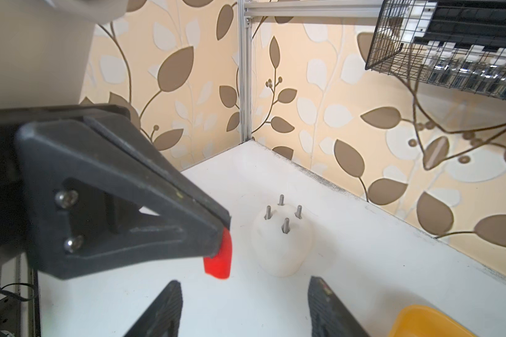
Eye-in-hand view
Query: Move the jaws to point at the yellow tray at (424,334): how far each way, in centimetres? Digits only. Positive means left and down.
Result: [-28.4, +26.9]
Query: depth from camera for the yellow tray
Measure in centimetres. Digits only.
Result: 32.6
